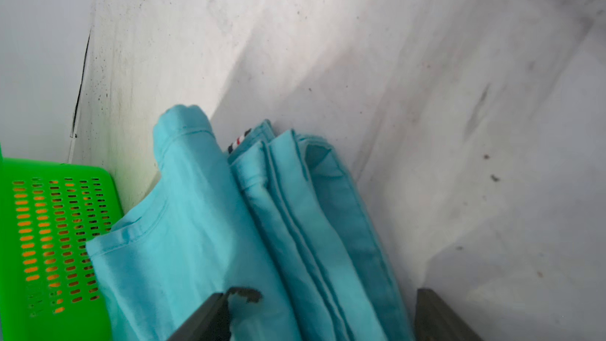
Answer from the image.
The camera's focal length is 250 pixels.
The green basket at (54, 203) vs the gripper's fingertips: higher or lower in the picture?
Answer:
higher
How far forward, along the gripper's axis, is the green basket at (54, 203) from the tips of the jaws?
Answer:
14.6 centimetres
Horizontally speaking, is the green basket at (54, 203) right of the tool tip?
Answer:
no
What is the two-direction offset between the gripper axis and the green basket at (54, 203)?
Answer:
left: 27.4 centimetres, then down: 5.8 centimetres
